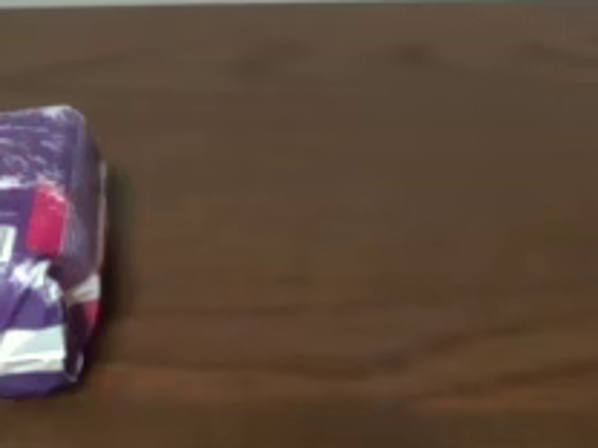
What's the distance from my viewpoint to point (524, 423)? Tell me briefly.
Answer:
Along the camera's viewing axis, point (524, 423) is 0.327 metres out.
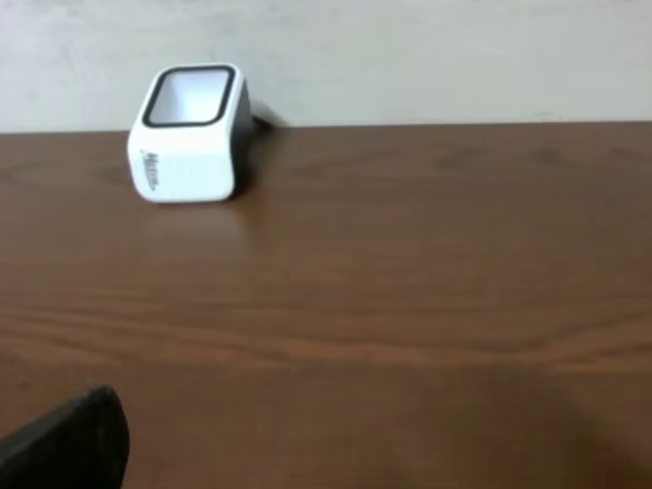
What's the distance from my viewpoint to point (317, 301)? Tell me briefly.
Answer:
Along the camera's viewing axis, point (317, 301) is 0.381 metres out.
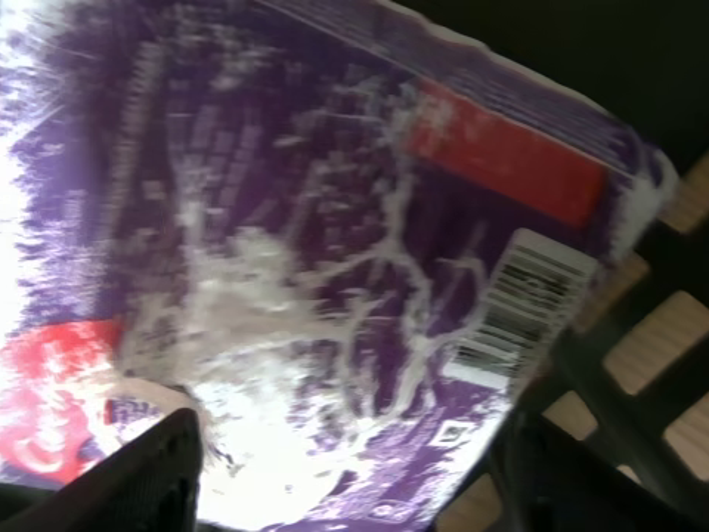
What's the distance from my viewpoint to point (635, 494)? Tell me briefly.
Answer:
Along the camera's viewing axis, point (635, 494) is 0.062 metres out.
